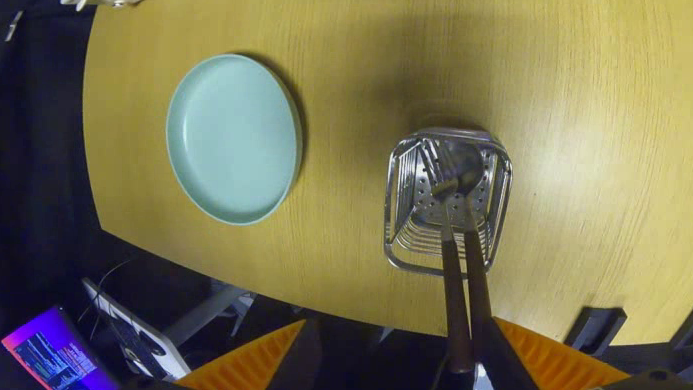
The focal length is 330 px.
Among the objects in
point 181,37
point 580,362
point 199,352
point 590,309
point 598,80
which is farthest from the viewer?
point 199,352

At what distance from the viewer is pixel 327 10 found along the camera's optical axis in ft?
0.903

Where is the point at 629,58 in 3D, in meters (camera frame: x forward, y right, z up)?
(0.180, 0.237, 0.142)

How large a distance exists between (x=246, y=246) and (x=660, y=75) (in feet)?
1.698

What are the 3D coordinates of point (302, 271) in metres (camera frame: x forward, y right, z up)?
(0.393, -0.056, -0.107)

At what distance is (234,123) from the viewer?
351 mm

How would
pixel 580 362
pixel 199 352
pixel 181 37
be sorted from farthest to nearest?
1. pixel 199 352
2. pixel 181 37
3. pixel 580 362

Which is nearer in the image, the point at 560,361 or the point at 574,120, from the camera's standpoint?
the point at 560,361

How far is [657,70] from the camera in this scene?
169 mm

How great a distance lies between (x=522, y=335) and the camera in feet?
0.352

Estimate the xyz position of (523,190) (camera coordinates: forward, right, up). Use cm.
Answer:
(26.1, 15.6, 0.5)

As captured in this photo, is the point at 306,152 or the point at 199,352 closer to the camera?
the point at 306,152

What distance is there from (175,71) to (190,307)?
1.426 metres

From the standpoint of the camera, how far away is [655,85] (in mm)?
176

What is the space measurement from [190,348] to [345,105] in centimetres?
157.2

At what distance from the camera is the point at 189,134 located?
37.9cm

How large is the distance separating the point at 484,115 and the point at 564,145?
3.06 inches

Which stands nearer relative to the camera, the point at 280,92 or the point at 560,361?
the point at 560,361

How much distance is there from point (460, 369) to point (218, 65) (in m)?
0.374

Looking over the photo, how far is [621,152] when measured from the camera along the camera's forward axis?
21.1cm

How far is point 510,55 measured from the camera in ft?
0.749

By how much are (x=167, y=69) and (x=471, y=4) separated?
0.388 meters

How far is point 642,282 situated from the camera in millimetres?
230
